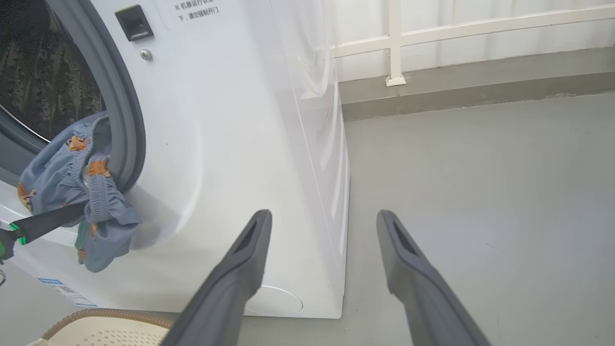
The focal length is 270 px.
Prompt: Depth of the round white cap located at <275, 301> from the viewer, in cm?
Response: 37.4

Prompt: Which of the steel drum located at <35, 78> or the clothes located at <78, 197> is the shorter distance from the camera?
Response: clothes

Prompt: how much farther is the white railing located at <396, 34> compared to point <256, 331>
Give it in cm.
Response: 37.4

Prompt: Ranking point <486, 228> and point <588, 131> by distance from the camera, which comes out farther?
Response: point <588, 131>

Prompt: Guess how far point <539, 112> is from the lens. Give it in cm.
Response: 71.3

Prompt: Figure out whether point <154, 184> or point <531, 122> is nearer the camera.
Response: point <154, 184>

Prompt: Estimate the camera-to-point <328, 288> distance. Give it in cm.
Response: 33.5

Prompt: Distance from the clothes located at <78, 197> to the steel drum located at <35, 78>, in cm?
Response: 28.3

